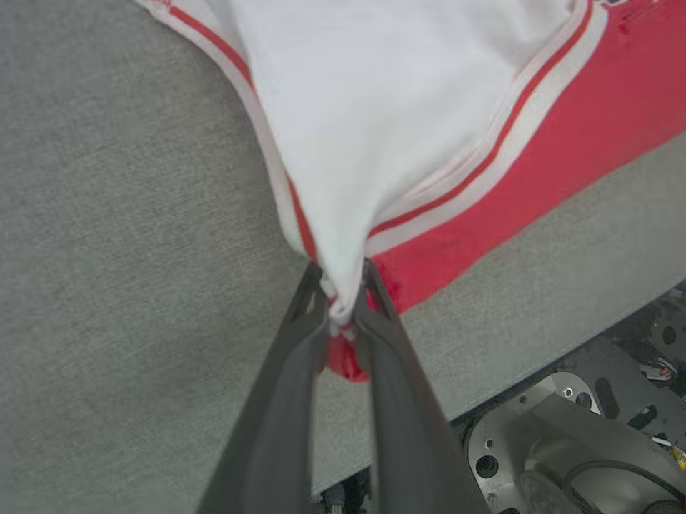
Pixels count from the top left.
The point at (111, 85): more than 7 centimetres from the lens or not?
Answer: yep
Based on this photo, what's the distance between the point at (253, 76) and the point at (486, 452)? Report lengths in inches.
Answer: 18 inches
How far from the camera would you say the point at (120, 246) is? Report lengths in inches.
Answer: 5 inches
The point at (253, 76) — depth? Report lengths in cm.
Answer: 12 centimetres
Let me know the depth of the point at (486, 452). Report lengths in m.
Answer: 0.42 metres
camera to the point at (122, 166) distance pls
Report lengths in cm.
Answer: 13 centimetres
